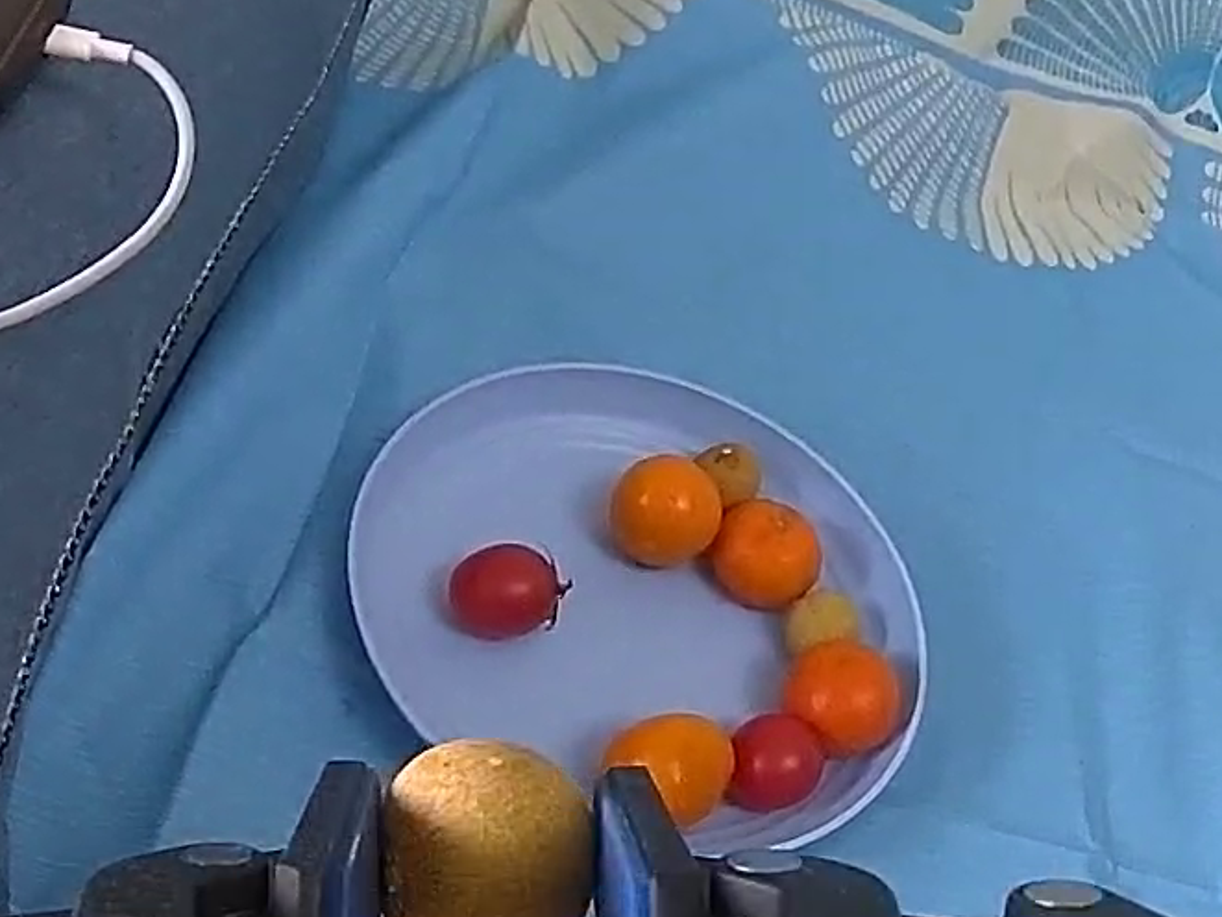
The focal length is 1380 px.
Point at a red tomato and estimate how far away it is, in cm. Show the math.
Pixel: (507, 594)
Edge pixels: (446, 590), (568, 590)
Apparent span = 568 − 446 = 122 px
Actual span ≈ 3.7 cm
Depth = focal length × actual span ÷ apparent span = 1380 × 3.7 ÷ 122 = 41.9 cm
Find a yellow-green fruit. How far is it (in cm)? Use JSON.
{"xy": [487, 860], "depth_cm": 12.6}
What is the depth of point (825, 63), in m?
0.64
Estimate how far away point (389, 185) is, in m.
0.54
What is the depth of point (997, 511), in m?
0.52
